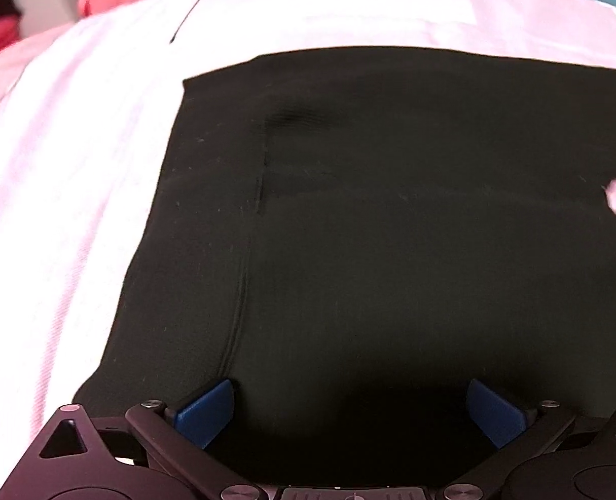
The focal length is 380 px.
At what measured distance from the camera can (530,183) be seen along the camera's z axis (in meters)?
0.194

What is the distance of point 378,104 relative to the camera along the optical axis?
23.4cm

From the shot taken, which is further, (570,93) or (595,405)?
(570,93)

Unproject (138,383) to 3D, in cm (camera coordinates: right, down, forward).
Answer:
(-7.6, 5.6, 14.7)

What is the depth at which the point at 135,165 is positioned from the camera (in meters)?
0.240

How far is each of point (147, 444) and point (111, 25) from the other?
46.2 cm

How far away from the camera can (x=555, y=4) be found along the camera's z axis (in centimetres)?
31.2

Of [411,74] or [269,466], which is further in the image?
[411,74]

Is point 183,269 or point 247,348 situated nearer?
point 247,348

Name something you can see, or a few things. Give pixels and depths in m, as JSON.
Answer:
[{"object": "pants", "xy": [387, 252], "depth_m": 0.176}, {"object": "sheet", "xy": [58, 177], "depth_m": 0.248}]

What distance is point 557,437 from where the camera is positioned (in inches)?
2.70

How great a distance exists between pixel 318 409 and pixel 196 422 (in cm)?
4.9

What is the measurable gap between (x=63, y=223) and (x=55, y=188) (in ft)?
0.140

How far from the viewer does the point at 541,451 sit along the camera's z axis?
6.5cm

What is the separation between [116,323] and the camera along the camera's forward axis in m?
0.175

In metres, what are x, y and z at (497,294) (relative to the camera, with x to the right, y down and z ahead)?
(0.087, 0.019, 0.157)

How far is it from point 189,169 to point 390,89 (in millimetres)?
142

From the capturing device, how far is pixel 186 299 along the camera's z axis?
174 millimetres
